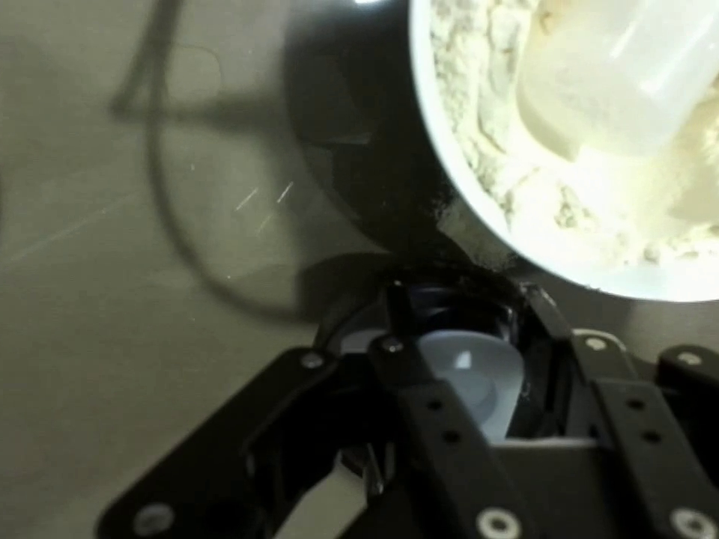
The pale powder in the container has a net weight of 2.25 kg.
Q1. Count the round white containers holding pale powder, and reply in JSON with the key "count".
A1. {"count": 1}

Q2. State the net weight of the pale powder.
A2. The pale powder has a net weight of 2.25 kg.

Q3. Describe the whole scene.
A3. A black mechanical gripper reaches in from the bottom of the view over a smooth grey-brown surface, with a dark round object between its fingers. At the upper right is a round white-rimmed container of pale powder with a translucent plastic piece resting in it. Dark shadows fall across the surface on the left.

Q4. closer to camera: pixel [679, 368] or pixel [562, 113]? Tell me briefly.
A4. pixel [679, 368]

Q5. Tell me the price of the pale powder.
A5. Can't tell from the photo.

